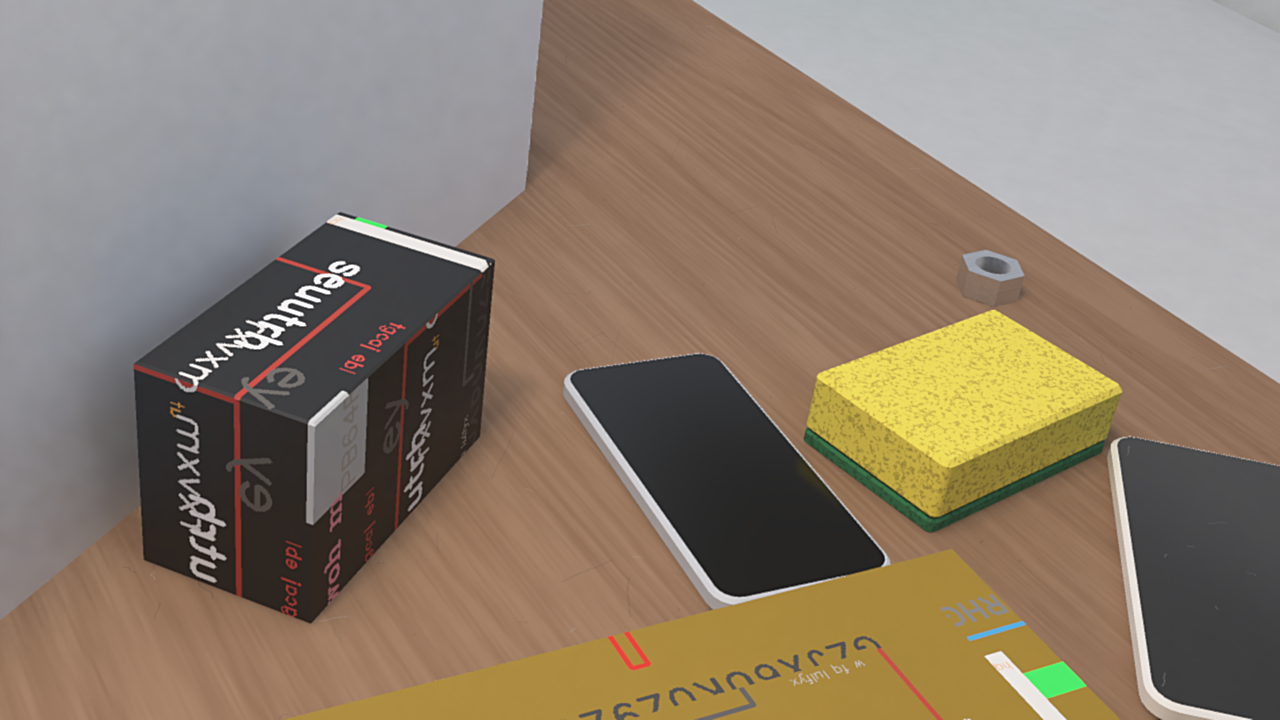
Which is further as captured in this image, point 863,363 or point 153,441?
point 863,363

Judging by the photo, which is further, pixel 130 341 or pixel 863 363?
pixel 863 363

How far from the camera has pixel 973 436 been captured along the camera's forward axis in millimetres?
569

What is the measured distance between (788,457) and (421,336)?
0.153 metres

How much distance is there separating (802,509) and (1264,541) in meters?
0.170

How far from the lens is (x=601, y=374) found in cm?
61.7

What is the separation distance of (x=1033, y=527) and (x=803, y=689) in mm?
209

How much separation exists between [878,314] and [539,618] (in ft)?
0.847

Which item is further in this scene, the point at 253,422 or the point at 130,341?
the point at 130,341

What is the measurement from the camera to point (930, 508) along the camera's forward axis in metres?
0.565

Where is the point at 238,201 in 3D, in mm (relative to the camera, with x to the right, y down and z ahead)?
(-132, -52, 529)

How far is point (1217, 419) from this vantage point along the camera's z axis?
66.1 cm

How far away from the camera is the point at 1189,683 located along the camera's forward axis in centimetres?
50.6

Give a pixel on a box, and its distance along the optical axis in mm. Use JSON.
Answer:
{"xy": [311, 412], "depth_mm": 456}

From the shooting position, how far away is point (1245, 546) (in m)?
0.573

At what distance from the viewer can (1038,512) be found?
1.934 feet

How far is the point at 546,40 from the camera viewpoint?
92.8 cm

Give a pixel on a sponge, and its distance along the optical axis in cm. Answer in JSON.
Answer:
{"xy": [960, 417], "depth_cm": 57.9}

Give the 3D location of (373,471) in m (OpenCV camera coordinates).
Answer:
(-0.083, 0.035, 0.501)
